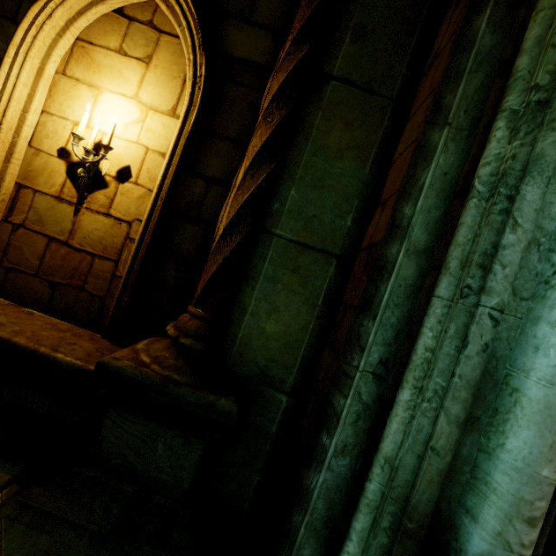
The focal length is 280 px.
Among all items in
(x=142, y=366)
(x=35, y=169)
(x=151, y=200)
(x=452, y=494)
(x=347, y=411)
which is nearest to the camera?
(x=452, y=494)

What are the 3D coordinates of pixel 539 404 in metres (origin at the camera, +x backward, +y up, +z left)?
(-0.77, -0.34, -0.71)

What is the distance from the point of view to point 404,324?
1.37 m

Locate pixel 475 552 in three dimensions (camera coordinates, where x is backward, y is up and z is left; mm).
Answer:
(-778, -759, -547)

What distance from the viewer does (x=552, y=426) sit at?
30.0 inches

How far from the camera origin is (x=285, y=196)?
7.75ft

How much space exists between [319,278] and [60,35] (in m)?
3.93

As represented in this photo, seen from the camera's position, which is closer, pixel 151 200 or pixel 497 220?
pixel 497 220

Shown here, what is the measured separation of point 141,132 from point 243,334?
8.53 ft

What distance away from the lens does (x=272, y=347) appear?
235 cm

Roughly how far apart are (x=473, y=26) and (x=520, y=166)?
3.41 ft

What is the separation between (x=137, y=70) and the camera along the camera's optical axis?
3.20m

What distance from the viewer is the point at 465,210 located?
41.6 inches

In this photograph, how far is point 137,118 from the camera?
10.5 ft

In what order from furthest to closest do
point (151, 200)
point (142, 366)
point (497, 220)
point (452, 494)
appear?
point (151, 200), point (142, 366), point (497, 220), point (452, 494)

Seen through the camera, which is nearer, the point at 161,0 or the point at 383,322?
the point at 383,322

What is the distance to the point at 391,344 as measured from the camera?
4.55 ft

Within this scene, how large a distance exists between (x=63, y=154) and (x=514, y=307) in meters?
4.22

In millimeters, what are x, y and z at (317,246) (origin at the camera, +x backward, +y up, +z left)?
(-2351, 264, -334)

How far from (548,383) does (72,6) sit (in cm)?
498

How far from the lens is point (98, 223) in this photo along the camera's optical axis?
10.5ft

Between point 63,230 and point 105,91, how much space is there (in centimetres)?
165

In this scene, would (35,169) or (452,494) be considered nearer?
(452,494)
